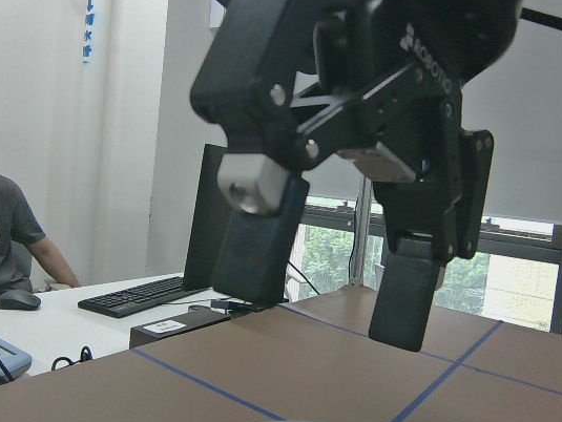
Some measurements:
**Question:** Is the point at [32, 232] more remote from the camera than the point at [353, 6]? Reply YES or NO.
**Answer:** YES.

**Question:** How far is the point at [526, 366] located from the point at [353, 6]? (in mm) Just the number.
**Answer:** 921

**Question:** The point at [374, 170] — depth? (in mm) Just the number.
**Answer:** 185

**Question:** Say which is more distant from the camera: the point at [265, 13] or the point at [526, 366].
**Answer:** point at [526, 366]

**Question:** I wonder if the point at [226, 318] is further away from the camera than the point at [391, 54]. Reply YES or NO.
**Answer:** YES.

